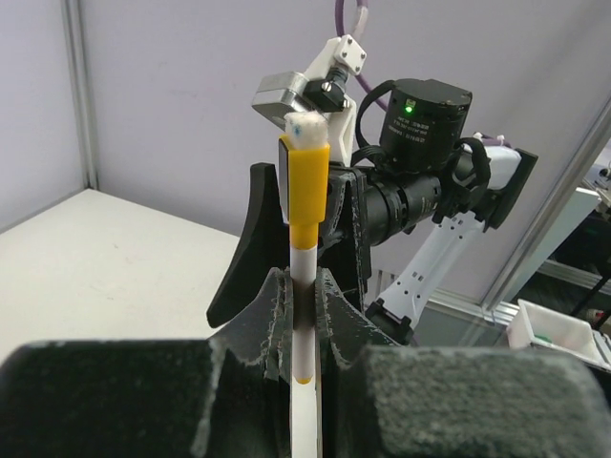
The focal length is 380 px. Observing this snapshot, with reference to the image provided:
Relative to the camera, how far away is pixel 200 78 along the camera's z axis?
2.520ft

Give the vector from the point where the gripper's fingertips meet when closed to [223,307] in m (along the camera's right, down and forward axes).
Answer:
(-0.058, 0.035, 0.116)

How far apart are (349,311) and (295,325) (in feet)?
0.128

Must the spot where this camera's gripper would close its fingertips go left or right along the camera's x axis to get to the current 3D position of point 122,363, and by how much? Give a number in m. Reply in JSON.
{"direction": "left", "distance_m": 0.016}

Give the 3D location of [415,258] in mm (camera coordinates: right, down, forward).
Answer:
(165, 38, 561)

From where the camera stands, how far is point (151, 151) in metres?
0.879

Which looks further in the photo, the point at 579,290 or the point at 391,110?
the point at 579,290

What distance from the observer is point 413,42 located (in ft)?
2.104

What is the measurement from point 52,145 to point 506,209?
906 mm

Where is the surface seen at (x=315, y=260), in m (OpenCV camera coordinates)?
(0.003, 0.009, 0.126)

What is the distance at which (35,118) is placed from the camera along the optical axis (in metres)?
0.756

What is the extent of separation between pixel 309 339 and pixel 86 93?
934mm

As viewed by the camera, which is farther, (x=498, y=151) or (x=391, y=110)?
(x=498, y=151)

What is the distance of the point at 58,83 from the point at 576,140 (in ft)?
3.366

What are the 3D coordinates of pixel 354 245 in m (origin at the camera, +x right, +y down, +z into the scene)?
(0.030, 0.008, 0.230)

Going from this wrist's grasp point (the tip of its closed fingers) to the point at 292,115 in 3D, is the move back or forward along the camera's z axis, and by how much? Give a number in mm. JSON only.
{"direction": "back", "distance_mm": 49}

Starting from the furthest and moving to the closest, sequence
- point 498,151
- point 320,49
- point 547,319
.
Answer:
point 547,319
point 320,49
point 498,151

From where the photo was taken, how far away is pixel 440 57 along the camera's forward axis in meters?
0.644

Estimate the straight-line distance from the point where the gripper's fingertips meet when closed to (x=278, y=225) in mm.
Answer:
136

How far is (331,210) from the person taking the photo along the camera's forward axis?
0.218m

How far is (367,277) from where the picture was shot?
0.829 feet

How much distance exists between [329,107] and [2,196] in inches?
31.08

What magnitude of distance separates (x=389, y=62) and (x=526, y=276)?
0.558 meters

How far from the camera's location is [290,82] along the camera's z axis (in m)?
0.230

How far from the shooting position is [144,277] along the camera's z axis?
710 mm

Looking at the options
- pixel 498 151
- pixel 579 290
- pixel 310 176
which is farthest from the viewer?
pixel 579 290

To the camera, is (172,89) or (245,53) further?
(172,89)
